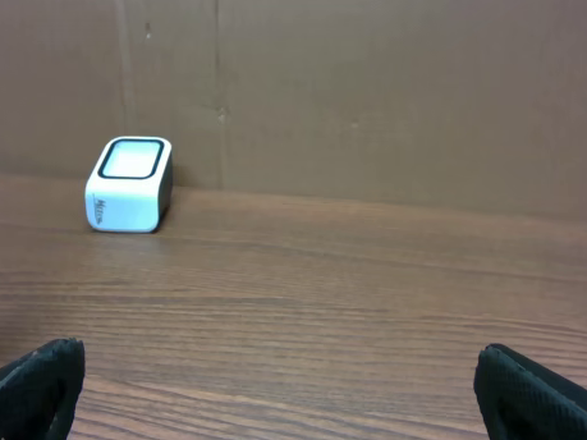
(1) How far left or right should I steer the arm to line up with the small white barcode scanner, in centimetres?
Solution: Left 18.3 centimeters
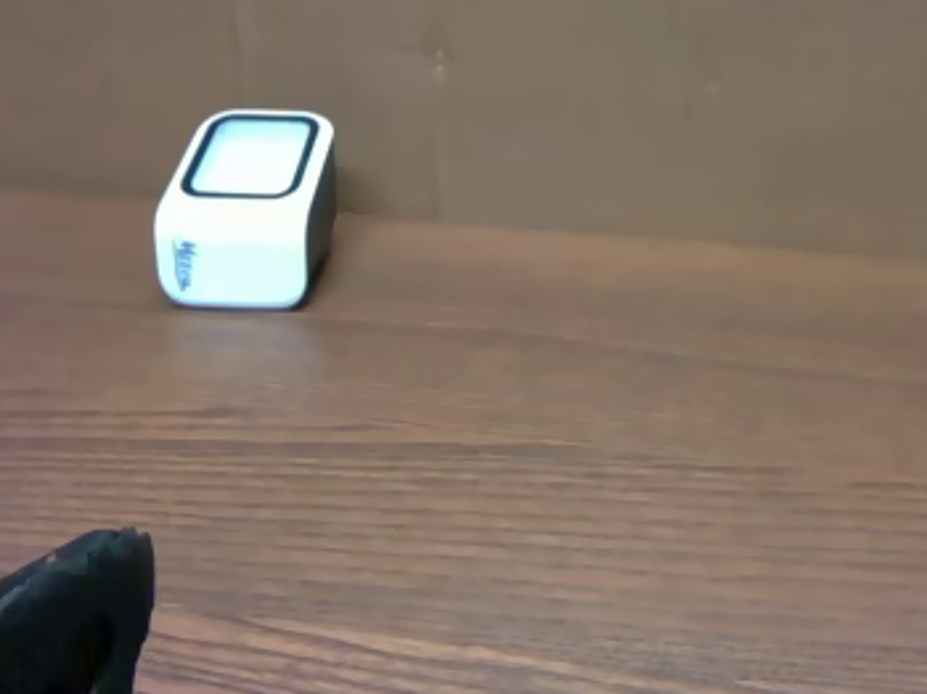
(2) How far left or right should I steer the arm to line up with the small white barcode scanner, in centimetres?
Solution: Left 18.3 centimeters
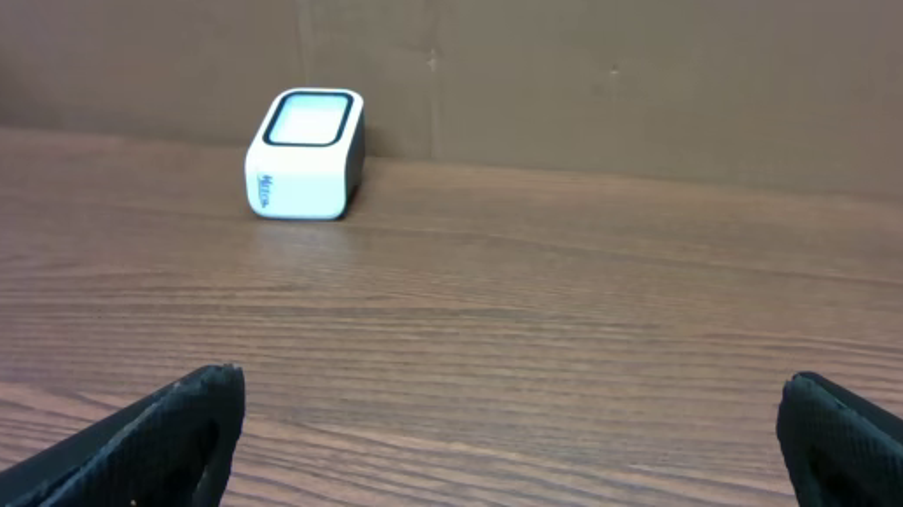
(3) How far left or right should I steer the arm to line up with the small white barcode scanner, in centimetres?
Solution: Left 18.3 centimeters
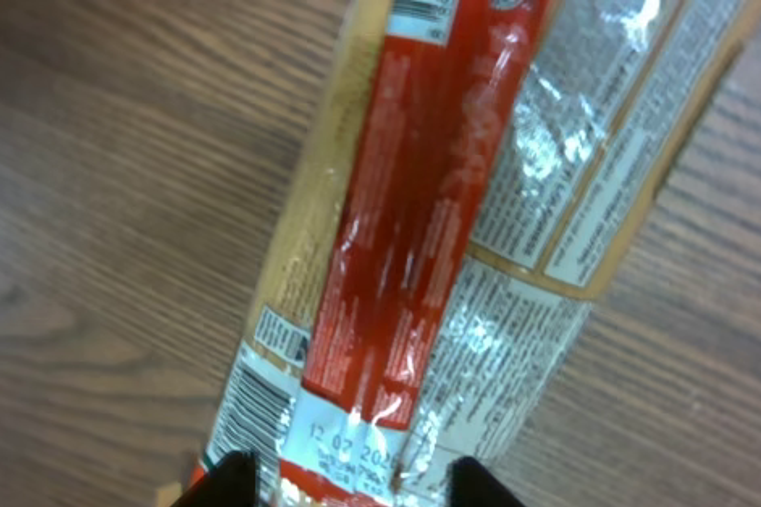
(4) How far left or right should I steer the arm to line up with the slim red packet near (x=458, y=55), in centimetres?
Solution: Right 2.0 centimeters
